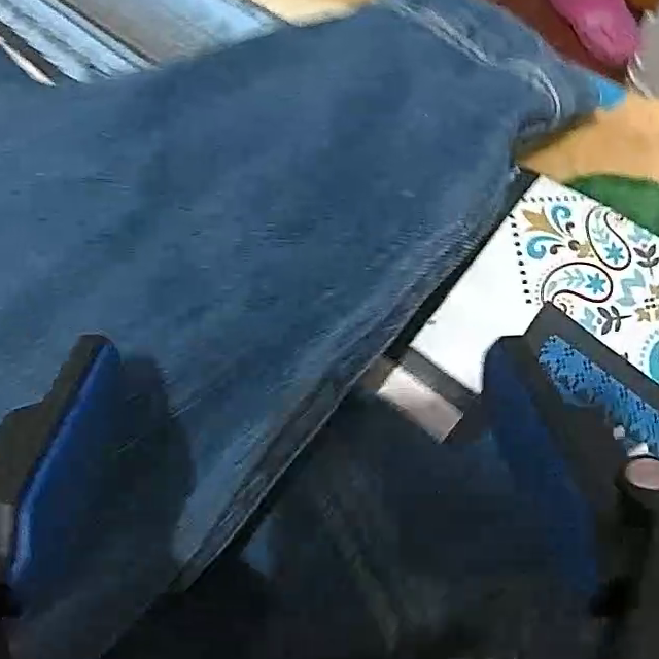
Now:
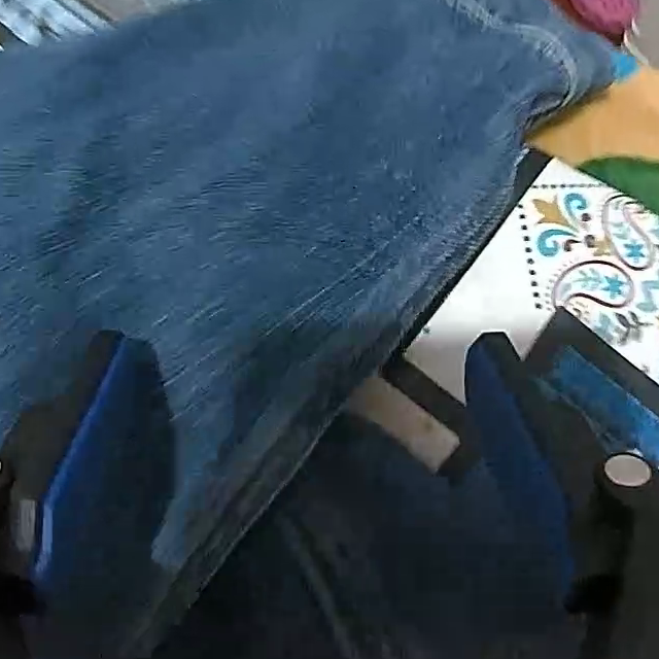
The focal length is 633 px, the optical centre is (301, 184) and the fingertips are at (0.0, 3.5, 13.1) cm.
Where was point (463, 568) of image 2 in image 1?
[467, 521]
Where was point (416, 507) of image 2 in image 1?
[427, 471]
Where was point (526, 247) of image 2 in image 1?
[517, 251]
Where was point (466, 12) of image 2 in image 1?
[465, 51]
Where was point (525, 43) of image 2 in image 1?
[516, 77]
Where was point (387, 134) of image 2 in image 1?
[392, 158]
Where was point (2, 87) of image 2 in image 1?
[55, 119]
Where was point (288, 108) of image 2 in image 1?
[305, 138]
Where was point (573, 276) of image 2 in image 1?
[558, 275]
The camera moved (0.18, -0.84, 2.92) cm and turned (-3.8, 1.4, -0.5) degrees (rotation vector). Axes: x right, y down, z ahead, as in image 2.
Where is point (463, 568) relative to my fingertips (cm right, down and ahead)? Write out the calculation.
Same point in image 1: (467, 521)
Lens distortion: too large to triangulate
Estimated depth ≈ 11.9 cm
Right of the camera ≈ 3.6 cm
Down from the camera ≈ 8.6 cm
Offset = (right, down, depth) - fingertips = (3.6, 8.6, 11.9) - (0.0, 3.5, 13.1) = (3.6, 5.1, -1.2) cm
Would the fingertips close on that exact spot? no
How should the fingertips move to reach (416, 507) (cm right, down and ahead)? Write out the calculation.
Same point in image 1: (427, 471)
Lens distortion: too large to triangulate
Estimated depth ≈ 13.1 cm
Right of the camera ≈ 2.7 cm
Down from the camera ≈ 7.5 cm
Offset = (right, down, depth) - fingertips = (2.7, 7.5, 13.1) - (0.0, 3.5, 13.1) = (2.7, 4.0, 0.0) cm
Would the fingertips close on that exact spot? no
